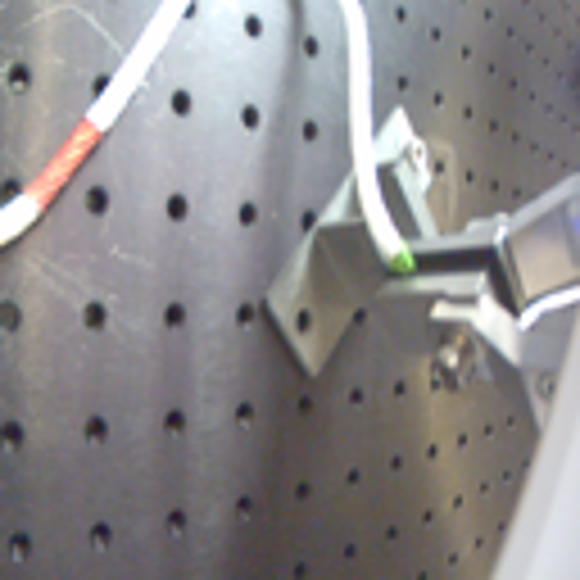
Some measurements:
### Hey, which is nearer the camera, point x=88, y=346 or point x=237, y=43?
point x=88, y=346

### Say how far point x=237, y=43 is from point x=527, y=183. In inches, please. Leave out the unit.
7.8

### Where along the depth axis is point x=228, y=391, counting from the camera? In inches, please. Leave out the unit.
6.0

### Estimate the camera's range to point x=328, y=33. In inches, please. Leave out the unit.
6.8

### What is the depth value of point x=242, y=174? In inches, please. Leave out the unit.
6.1

### distance camera point x=269, y=92
In inches, please. Leave out the unit.
6.3

